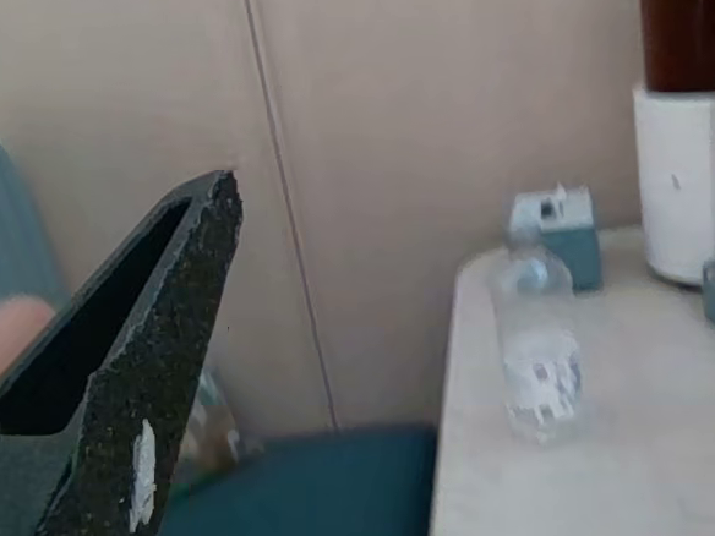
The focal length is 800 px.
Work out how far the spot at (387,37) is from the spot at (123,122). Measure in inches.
16.2 in
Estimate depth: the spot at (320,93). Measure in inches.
46.6 in
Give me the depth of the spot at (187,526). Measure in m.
1.184 m
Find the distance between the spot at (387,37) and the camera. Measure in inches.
44.9 in
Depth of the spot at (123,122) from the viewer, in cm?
123.0 cm
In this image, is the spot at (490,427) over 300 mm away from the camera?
yes
